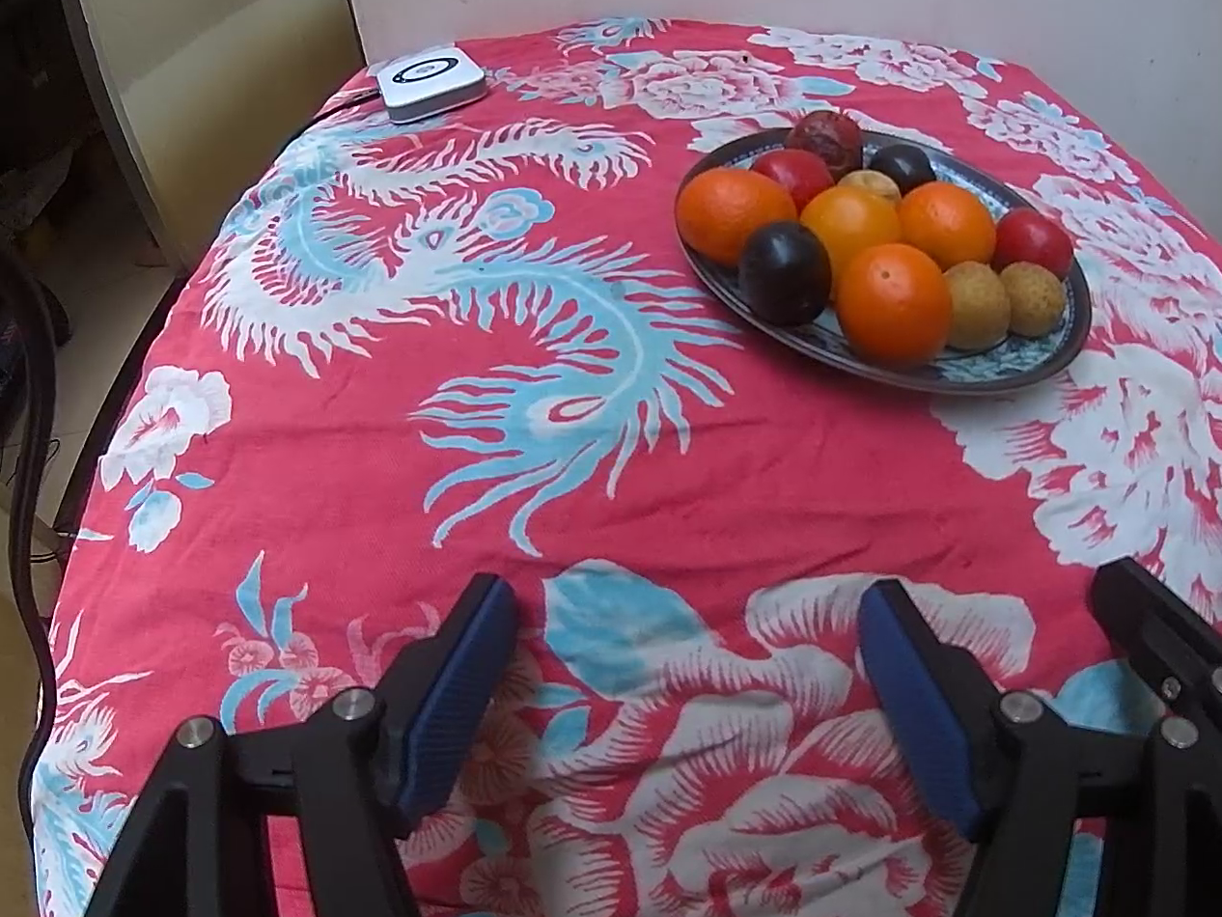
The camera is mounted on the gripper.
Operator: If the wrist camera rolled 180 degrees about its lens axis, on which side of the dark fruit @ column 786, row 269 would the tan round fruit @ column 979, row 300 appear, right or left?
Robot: left
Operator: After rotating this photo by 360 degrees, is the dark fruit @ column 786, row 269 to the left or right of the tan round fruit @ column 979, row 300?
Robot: left
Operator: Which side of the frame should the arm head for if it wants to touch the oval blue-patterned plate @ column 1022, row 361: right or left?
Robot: right
